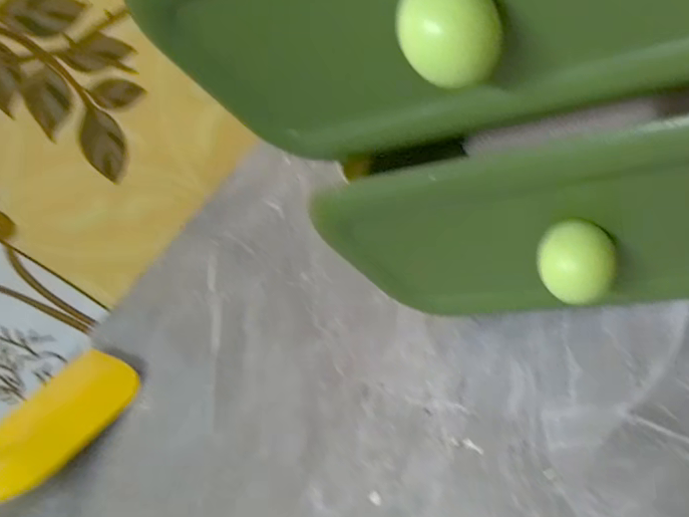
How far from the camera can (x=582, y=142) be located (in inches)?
6.91

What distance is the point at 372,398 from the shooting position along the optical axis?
292mm

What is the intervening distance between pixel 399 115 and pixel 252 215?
9.76 inches

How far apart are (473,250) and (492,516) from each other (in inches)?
3.29

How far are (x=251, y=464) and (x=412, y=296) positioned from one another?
0.111m

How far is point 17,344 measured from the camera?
0.550 meters

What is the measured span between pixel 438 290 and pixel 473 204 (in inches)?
2.06

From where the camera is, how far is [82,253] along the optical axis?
1.802ft

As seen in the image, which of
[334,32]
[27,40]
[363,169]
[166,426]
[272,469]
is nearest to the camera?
[334,32]

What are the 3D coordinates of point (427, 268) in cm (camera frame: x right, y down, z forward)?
(2.9, 0.3, 24.4)

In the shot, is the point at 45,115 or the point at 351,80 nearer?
the point at 351,80

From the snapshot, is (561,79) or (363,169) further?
(363,169)

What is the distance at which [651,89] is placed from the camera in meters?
0.161

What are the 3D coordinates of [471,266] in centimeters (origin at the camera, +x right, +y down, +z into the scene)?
(4.3, 0.2, 23.4)

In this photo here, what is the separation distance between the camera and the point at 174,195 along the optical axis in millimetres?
563

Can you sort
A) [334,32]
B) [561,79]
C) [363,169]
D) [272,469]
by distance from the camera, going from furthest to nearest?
[272,469] → [363,169] → [334,32] → [561,79]

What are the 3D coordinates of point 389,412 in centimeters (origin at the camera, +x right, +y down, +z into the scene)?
(1.8, 5.7, 28.1)

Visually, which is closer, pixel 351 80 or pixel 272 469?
pixel 351 80

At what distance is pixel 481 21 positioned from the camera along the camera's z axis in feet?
0.529

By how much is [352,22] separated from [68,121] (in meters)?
0.377

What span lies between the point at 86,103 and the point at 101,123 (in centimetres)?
1.3

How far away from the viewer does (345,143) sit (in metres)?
0.228

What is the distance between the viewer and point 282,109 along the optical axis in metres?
0.231
